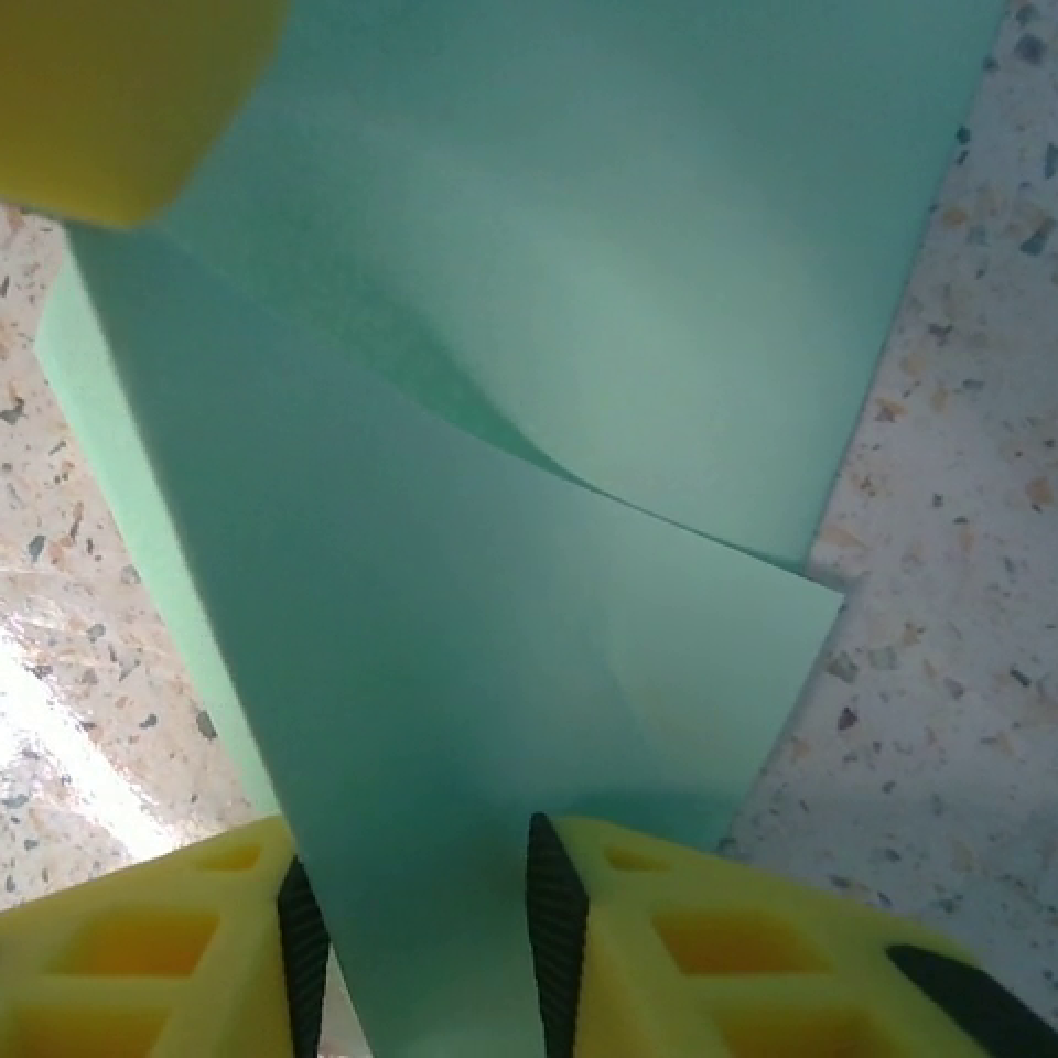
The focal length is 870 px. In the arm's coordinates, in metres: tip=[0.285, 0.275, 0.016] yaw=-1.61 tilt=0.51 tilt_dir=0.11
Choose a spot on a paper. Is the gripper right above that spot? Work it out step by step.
Paper: pixel (613, 230)
Spot straight below the gripper: (434, 843)
Gap right in the image ≈ 0.021 m
Gap up in the image ≈ 0.070 m
Image right, in the arm's axes = (cos(yaw), sin(yaw)) = (cos(-1.61), sin(-1.61)) = (-0.039, -0.999)
Image up, in the arm's axes = (-sin(yaw), cos(yaw)) = (0.999, -0.039)
Move = gap right × image right + gap up × image up = 0.021 × (-0.039, -0.999) + 0.070 × (0.999, -0.039) = (0.069, -0.024) m
Goal = tip + move = (0.285, 0.275) + (0.069, -0.024) = (0.354, 0.251) m
Length of the move = √(0.069² + (-0.024)²) = 0.073 m
Lined up (within 0.02 m)? 0.073 ≥ 0.02, so no
